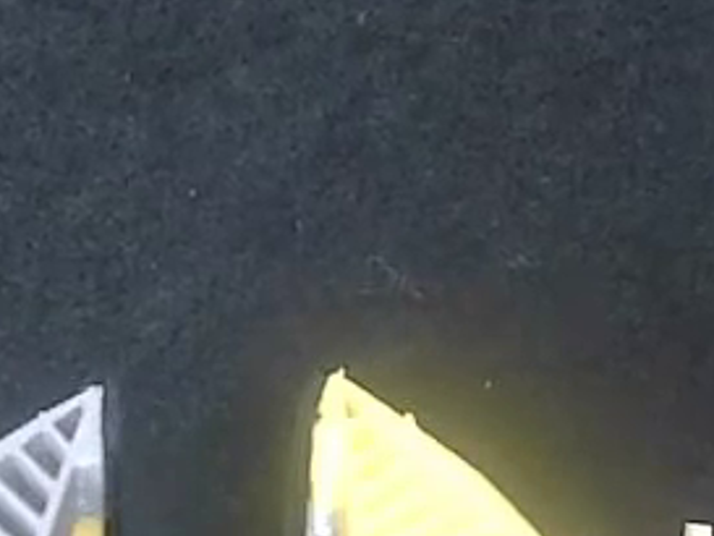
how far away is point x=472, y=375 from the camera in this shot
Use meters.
0.180 meters.
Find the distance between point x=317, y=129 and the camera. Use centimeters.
18.0 centimeters.
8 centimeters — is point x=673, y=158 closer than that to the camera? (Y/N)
N.
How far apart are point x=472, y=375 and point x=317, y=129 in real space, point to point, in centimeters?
4.4 centimeters.
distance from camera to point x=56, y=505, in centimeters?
10.9 centimeters.
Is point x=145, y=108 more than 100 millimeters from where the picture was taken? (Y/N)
Y.
